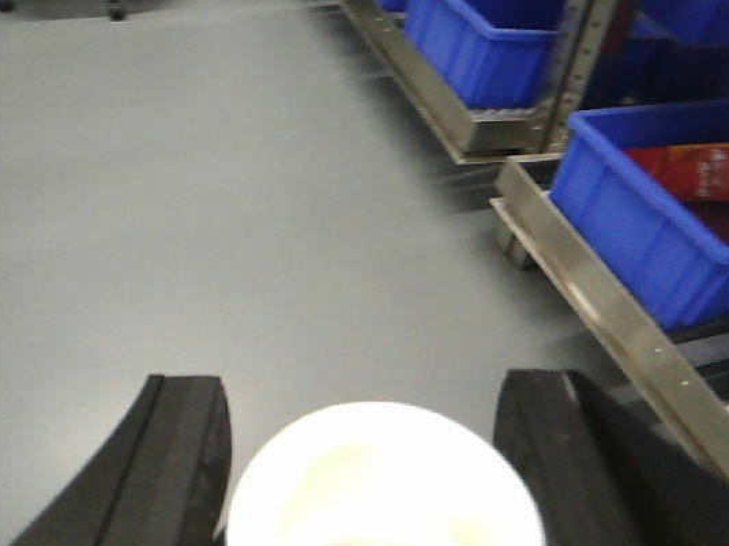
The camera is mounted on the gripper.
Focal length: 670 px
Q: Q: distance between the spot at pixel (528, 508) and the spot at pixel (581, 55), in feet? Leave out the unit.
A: 4.5
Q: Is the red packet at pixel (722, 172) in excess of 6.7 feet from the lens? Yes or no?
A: no
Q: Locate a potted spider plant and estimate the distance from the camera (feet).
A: potted spider plant not found
